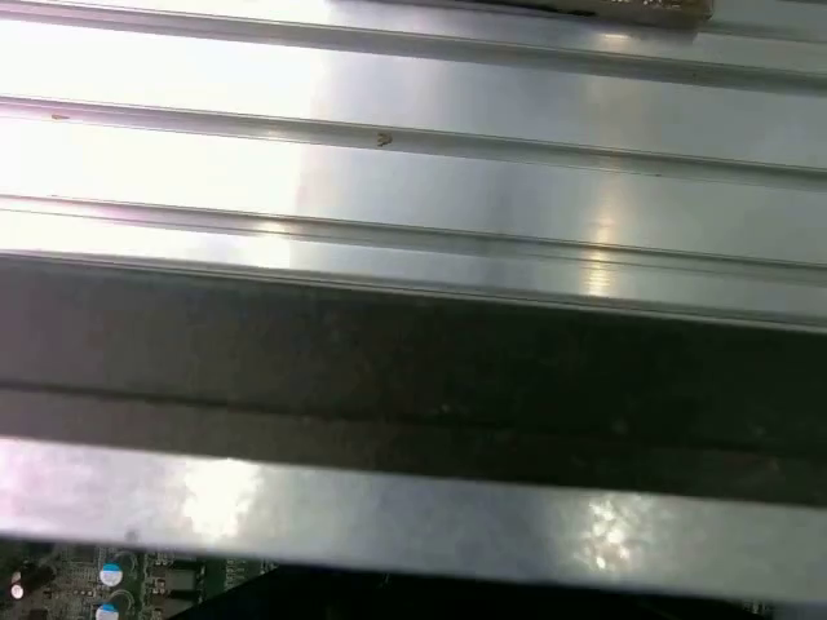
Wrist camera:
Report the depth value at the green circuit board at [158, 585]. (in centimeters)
about 17.9cm
